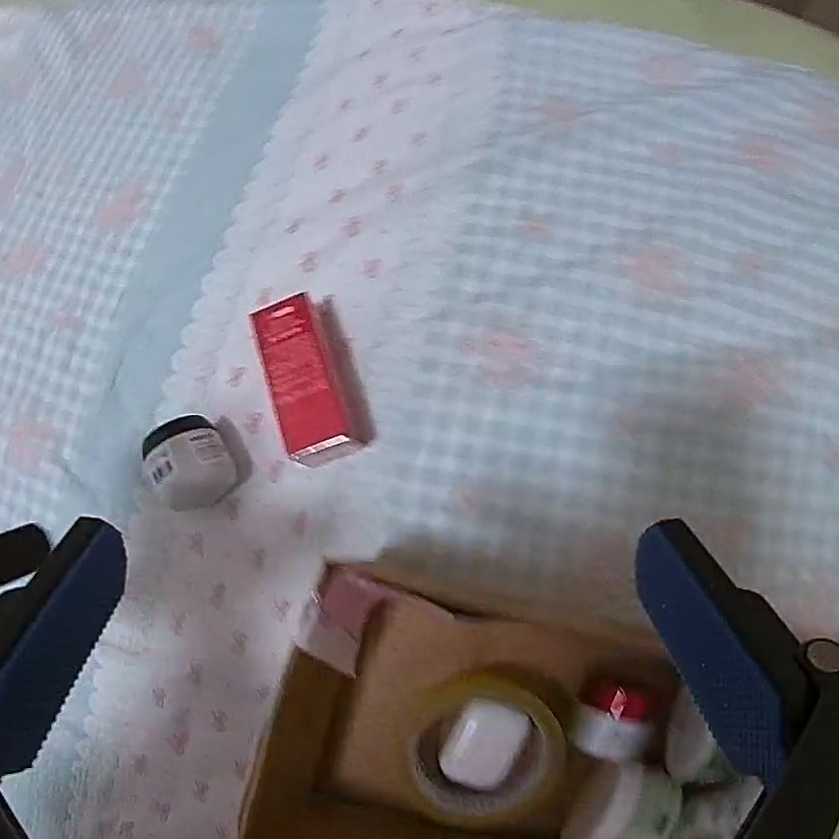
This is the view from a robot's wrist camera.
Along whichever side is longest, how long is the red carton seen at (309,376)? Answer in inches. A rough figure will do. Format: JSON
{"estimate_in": 4}

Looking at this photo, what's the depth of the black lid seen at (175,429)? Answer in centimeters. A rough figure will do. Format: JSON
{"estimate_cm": 35}

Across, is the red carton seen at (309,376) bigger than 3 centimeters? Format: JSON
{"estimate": true}

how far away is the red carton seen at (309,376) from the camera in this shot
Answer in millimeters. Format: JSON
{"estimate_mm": 354}

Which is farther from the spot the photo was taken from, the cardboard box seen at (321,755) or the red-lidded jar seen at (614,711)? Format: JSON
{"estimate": "cardboard box"}

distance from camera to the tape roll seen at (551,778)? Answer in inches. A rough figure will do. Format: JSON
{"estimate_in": 10}

